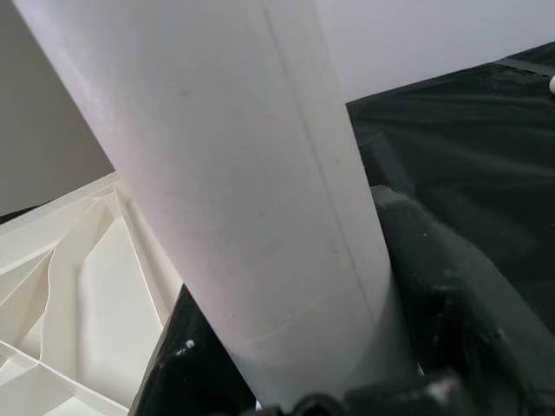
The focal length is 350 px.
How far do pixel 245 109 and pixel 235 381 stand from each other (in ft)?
0.16

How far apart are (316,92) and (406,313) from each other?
1.71 inches

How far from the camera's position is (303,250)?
0.178ft

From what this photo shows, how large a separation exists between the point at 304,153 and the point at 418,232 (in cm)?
2.4

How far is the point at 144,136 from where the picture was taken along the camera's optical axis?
6.2 cm

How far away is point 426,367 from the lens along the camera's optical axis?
6.1cm

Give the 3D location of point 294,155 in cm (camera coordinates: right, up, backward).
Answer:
(0.3, 0.8, -6.2)

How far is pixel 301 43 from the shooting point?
0.07m

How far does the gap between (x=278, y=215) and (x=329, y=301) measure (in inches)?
0.62

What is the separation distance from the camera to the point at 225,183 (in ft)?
0.20

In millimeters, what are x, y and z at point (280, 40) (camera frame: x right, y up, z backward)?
(0, 29, -62)

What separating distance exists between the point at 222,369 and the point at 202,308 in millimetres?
12

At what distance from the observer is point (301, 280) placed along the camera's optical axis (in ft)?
0.18

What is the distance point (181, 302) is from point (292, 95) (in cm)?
4.4

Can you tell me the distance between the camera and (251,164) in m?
0.06

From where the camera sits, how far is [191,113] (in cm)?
5.9

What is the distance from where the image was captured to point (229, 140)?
0.198 ft

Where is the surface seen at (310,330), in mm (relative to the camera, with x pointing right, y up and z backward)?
(5, -21, -57)
